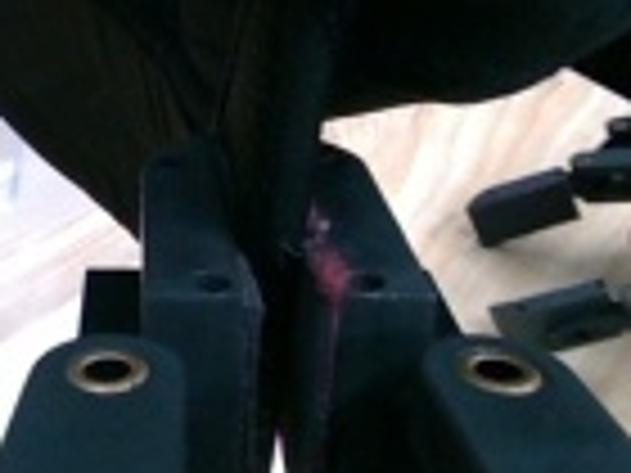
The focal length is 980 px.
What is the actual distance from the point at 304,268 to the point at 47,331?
0.765ft

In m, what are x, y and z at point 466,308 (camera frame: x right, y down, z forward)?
(0.054, 0.026, 0.382)

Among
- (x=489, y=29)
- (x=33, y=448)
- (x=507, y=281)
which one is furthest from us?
(x=507, y=281)

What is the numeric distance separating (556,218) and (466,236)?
36mm

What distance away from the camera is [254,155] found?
87 millimetres

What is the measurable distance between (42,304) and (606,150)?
0.737 ft

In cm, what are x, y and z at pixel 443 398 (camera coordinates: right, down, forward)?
(0.9, 1.1, 7.3)

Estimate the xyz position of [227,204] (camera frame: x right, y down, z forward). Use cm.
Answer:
(-0.9, -0.3, 9.3)

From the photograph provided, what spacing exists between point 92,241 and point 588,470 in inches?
11.41

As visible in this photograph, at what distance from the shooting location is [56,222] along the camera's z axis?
1.081 feet

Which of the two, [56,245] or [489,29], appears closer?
[489,29]

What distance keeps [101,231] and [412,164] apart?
15.7 cm

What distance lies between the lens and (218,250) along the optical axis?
3.38 inches

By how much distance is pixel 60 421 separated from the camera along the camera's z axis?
0.212 ft

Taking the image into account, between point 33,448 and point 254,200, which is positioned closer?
point 33,448

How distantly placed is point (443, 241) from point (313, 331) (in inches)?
12.91

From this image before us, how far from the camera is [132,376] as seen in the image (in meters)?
0.071

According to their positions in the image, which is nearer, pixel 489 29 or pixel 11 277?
pixel 489 29

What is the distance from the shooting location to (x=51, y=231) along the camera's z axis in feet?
1.076

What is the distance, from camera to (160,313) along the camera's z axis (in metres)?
0.078

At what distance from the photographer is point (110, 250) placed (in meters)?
0.340

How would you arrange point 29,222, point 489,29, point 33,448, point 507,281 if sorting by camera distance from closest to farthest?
point 33,448 → point 489,29 → point 29,222 → point 507,281

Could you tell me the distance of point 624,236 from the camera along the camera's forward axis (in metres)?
0.453
